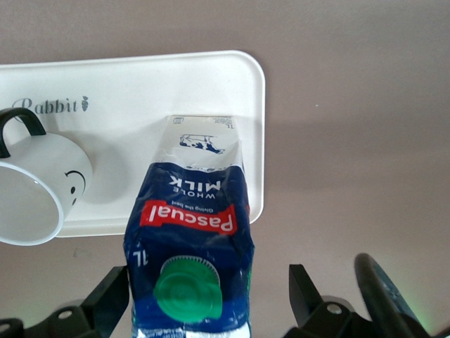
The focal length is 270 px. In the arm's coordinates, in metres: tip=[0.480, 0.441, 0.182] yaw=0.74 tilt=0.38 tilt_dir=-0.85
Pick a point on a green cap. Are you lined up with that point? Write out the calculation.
Green cap: pixel (187, 297)
Going straight down, the gripper lands at: (208, 269)
Error right in the image ≈ -0.007 m
Error up in the image ≈ 0.021 m, ignoring height (the point only appears below the landing spot because of the viewpoint)
Image right, in the arm's axes = (cos(yaw), sin(yaw)) = (cos(0.74), sin(0.74)) = (0.738, 0.674)
Image up, in the arm's axes = (-sin(yaw), cos(yaw)) = (-0.674, 0.738)
Move = error right × image right + error up × image up = -0.007 × (0.738, 0.674) + 0.021 × (-0.674, 0.738) = (-0.019, 0.011) m
New position = tip + move = (0.480, 0.441) + (-0.019, 0.011) = (0.461, 0.452) m
Distance to move = √((-0.019)² + 0.011²) = 0.022 m
Lined up (within 0.02 m)? 0.022 ≥ 0.02, so no
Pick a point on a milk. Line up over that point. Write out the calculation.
Milk: pixel (189, 240)
Going straight down, the gripper lands at: (208, 269)
Error right in the image ≈ -0.007 m
Error up in the image ≈ 0.039 m
Image right, in the arm's axes = (cos(yaw), sin(yaw)) = (cos(0.74), sin(0.74)) = (0.738, 0.674)
Image up, in the arm's axes = (-sin(yaw), cos(yaw)) = (-0.674, 0.738)
Move = error right × image right + error up × image up = -0.007 × (0.738, 0.674) + 0.039 × (-0.674, 0.738) = (-0.031, 0.024) m
New position = tip + move = (0.480, 0.441) + (-0.031, 0.024) = (0.449, 0.465) m
Distance to move = √((-0.031)² + 0.024²) = 0.039 m
Lined up before moving (within 0.02 m)? 0.039 ≥ 0.02, so no
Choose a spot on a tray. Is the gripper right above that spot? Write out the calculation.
Tray: pixel (140, 92)
Going straight down, the gripper lands at: (208, 269)
Error right in the image ≈ -0.079 m
Error up in the image ≈ 0.067 m
Image right, in the arm's axes = (cos(yaw), sin(yaw)) = (cos(0.74), sin(0.74)) = (0.738, 0.674)
Image up, in the arm's axes = (-sin(yaw), cos(yaw)) = (-0.674, 0.738)
Move = error right × image right + error up × image up = -0.079 × (0.738, 0.674) + 0.067 × (-0.674, 0.738) = (-0.103, -0.004) m
New position = tip + move = (0.480, 0.441) + (-0.103, -0.004) = (0.377, 0.437) m
Distance to move = √((-0.103)² + (-0.004)²) = 0.103 m
Lined up (within 0.02 m)? 0.103 ≥ 0.02, so no
